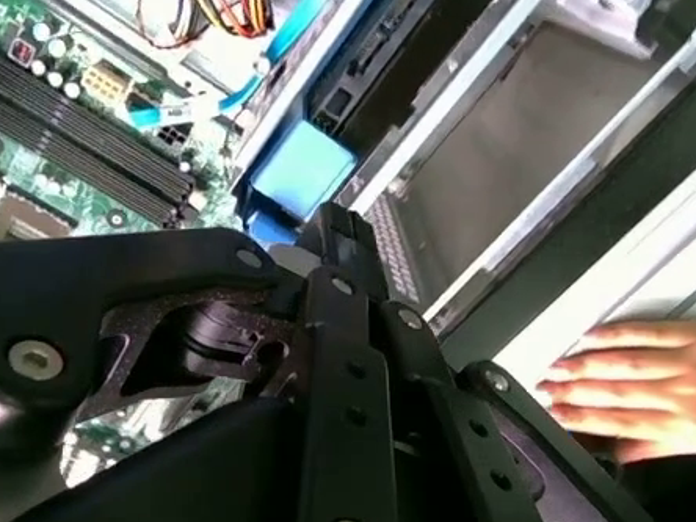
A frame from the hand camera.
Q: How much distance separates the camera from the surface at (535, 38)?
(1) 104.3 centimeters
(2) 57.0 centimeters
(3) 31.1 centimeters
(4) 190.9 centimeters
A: 3
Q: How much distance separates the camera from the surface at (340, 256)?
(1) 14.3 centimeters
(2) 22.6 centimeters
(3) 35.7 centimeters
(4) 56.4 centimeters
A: 1
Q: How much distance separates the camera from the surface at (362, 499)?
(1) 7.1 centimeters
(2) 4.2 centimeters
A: 1
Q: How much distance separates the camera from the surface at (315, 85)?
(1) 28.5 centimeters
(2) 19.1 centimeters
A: 2
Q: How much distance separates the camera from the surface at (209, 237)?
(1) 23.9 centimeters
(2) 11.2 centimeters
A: 2
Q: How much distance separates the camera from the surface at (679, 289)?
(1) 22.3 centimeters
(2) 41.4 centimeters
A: 2
